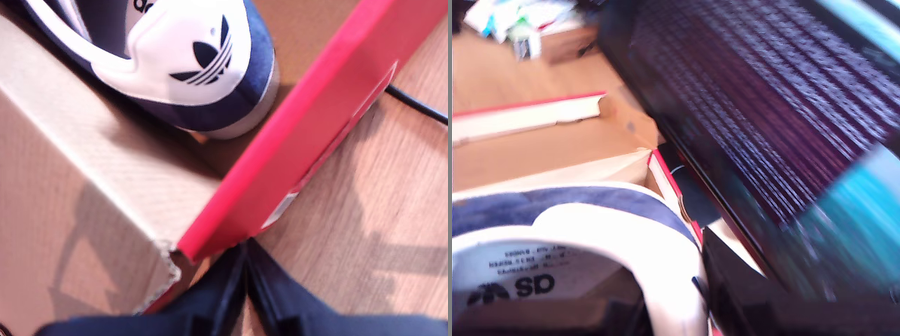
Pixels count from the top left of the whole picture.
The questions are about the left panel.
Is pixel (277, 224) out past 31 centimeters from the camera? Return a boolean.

False

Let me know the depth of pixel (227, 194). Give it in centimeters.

It's about 7.9 centimeters away.

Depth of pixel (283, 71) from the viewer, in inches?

Somewhere near 7.8 inches.

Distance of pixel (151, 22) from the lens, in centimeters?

9.9 centimeters or so.

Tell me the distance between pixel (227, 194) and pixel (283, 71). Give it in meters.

Roughly 0.138 meters in a straight line.

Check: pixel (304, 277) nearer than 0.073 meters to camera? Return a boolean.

False

